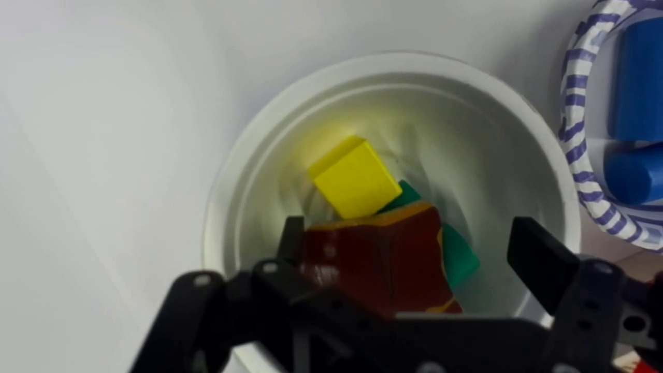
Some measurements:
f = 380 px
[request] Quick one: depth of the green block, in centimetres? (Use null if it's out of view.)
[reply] 19.0 cm
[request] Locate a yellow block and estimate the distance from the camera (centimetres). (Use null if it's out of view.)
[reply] (357, 178), 17.8 cm
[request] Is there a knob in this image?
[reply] no
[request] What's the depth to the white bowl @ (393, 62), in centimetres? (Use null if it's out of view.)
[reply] 13.7 cm
